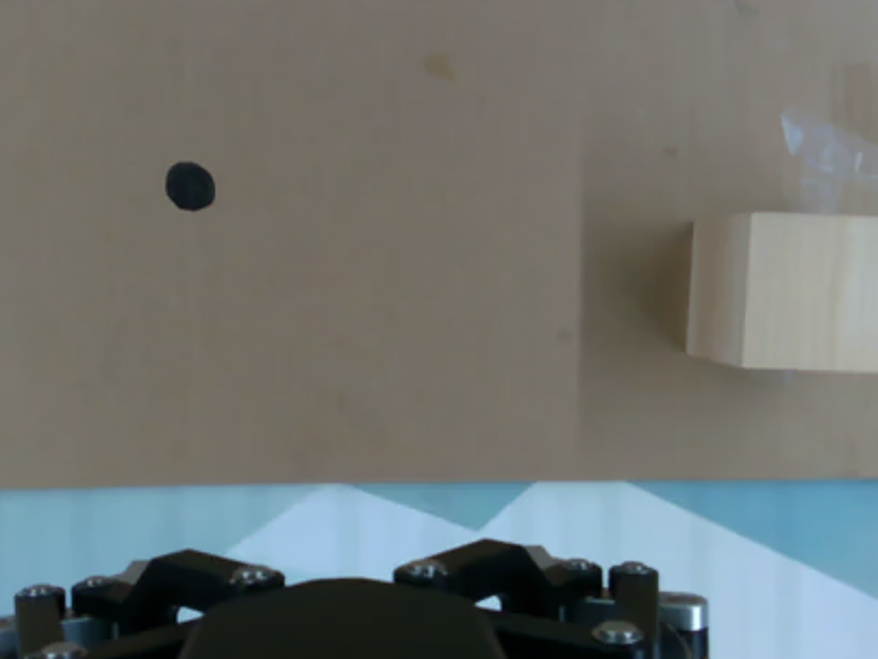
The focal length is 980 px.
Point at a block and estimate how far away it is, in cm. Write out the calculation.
Pixel: (794, 272)
Edges: (790, 368), (797, 214)
Apparent size = √((797 - 790)² + (368 - 214)²) = 154 px
Real size ≈ 6.0 cm
Distance from the camera = focal length × real size / apparent size = 980 × 6.0 / 154 = 38.2 cm
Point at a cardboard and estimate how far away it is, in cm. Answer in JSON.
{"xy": [474, 85], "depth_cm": 43.7}
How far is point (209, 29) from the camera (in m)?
0.435
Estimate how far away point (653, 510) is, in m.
0.449
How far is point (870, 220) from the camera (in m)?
0.381
